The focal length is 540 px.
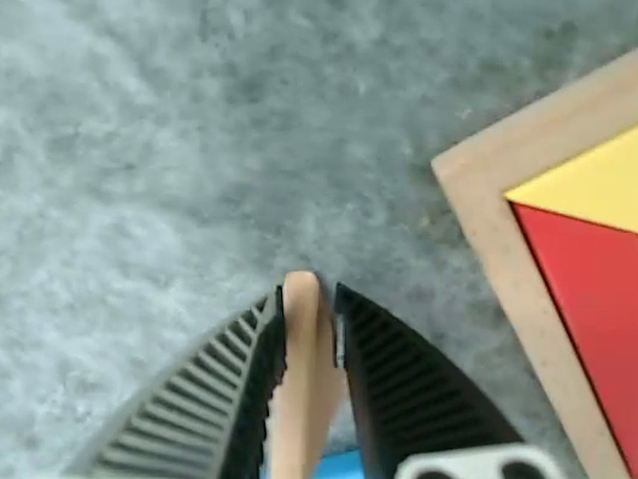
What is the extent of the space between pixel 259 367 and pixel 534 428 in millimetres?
90

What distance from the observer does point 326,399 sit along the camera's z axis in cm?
13.2

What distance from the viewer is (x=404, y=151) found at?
113 mm

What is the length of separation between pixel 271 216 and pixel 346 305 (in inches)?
1.00

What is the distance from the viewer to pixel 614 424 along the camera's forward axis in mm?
137

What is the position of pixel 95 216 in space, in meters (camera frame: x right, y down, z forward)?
(-0.047, -0.005, 0.119)

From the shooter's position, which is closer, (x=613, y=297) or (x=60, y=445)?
(x=613, y=297)

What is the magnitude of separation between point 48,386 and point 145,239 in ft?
0.166

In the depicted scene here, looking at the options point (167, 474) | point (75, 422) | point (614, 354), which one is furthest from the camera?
point (75, 422)

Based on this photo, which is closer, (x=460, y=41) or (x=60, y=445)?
(x=460, y=41)

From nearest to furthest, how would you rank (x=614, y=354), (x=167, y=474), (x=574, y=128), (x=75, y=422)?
(x=167, y=474)
(x=574, y=128)
(x=614, y=354)
(x=75, y=422)

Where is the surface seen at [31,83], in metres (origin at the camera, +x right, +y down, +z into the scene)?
(-0.054, -0.030, 0.106)

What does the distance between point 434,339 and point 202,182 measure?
0.222ft

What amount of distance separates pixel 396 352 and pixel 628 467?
9.0 centimetres

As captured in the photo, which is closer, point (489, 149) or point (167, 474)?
point (167, 474)

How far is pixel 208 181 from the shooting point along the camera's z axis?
0.115 meters

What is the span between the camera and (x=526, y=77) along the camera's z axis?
10.6cm

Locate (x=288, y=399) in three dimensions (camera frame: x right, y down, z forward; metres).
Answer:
(-0.007, 0.036, 0.122)

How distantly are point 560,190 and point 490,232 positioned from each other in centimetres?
1.6

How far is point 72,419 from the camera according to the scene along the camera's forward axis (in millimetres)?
145

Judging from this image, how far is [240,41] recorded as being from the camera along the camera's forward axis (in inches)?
4.05

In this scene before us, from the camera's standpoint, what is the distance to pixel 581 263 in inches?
4.47

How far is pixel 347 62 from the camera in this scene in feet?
0.343
